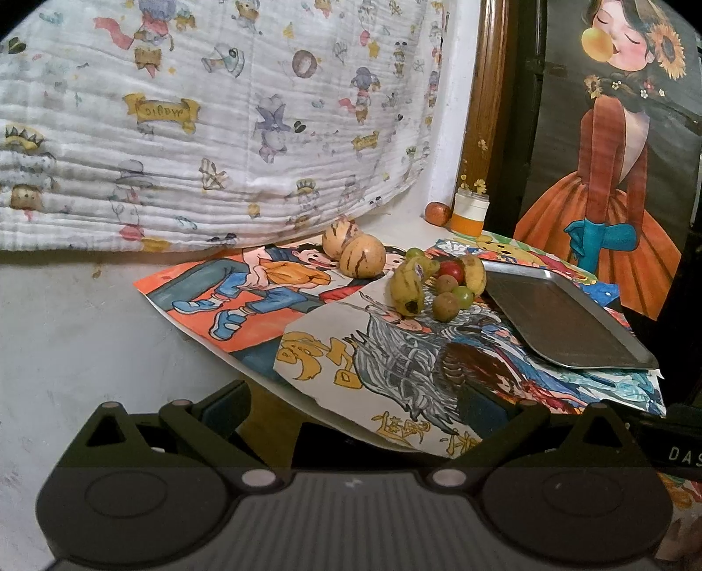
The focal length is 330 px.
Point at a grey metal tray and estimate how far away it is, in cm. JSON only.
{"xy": [554, 316], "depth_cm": 36.3}
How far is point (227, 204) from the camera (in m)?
0.29
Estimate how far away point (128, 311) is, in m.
0.25
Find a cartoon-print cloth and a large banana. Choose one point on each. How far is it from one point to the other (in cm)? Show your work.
Cartoon-print cloth: pixel (159, 125), depth ≈ 20.0 cm
Large banana: pixel (408, 278), depth ≈ 30.8 cm
Difference across the image ≈ 24.2 cm
Depth difference = 30.8 - 20.0 = 10.8 cm
Total distance = sqrt(difference across the image^2 + depth difference^2) = sqrt(24.2^2 + 10.8^2) = 26.5 cm
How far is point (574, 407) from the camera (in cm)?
20.4
